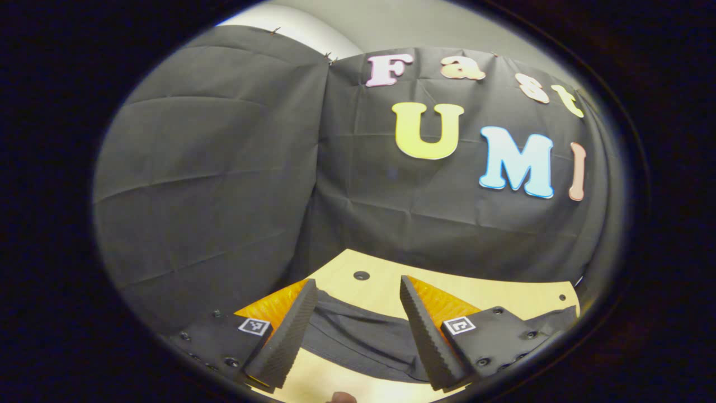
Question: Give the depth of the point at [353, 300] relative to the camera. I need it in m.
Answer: 0.536

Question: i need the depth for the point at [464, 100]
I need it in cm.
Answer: 68.2

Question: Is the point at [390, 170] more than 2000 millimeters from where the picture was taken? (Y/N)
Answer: N

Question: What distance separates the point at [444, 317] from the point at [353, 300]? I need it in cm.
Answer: 56.1

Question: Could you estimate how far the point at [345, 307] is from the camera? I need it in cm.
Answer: 47.8

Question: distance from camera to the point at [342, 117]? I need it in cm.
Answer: 114.7

